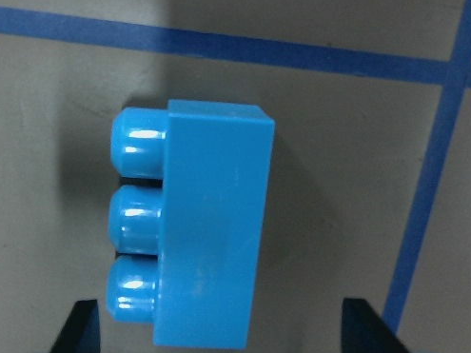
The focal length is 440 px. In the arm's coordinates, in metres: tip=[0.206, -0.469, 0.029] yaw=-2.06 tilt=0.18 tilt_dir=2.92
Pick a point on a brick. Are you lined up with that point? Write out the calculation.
Brick: at (200, 239)
Where the gripper would land: (222, 302)
Gap right in the image ≈ -0.008 m
Gap up in the image ≈ 0.026 m
Image right, in the arm's axes = (cos(yaw), sin(yaw)) = (cos(-2.06), sin(-2.06)) = (-0.470, -0.883)
Image up, in the arm's axes = (-sin(yaw), cos(yaw)) = (0.883, -0.470)
Move = gap right × image right + gap up × image up = -0.008 × (-0.470, -0.883) + 0.026 × (0.883, -0.470) = (0.027, -0.005) m
Goal = tip + move = (0.206, -0.469) + (0.027, -0.005) = (0.233, -0.474) m
Length of the move = √(0.027² + (-0.005)²) = 0.027 m
Lined up (within 0.02 m)? 0.027 ≥ 0.02, so no
